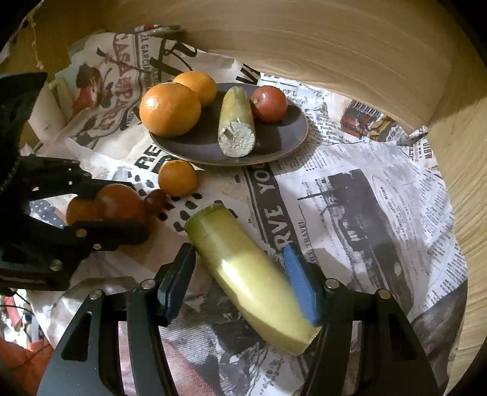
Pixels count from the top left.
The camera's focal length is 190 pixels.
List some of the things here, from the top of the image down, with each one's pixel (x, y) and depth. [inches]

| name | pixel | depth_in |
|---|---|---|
| orange fruit | [206, 88] | 8.1 |
| orange fruit | [169, 110] | 6.1 |
| dark oval plate | [200, 145] | 7.5 |
| orange fruit | [176, 178] | 5.8 |

